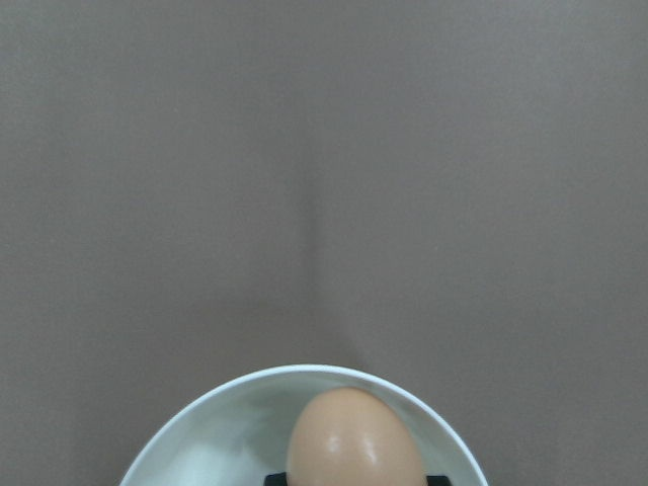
What depth would a depth sensor at the camera report for the surface at (96, 464)? (in centimeters) Answer: Around 18cm.
What's the camera depth reading for the surface at (60, 195)? (in centimeters) Answer: Around 19cm.
What's the 3D distance the surface at (161, 282) to the surface at (320, 66)? (in centimeters) Answer: Around 11cm.
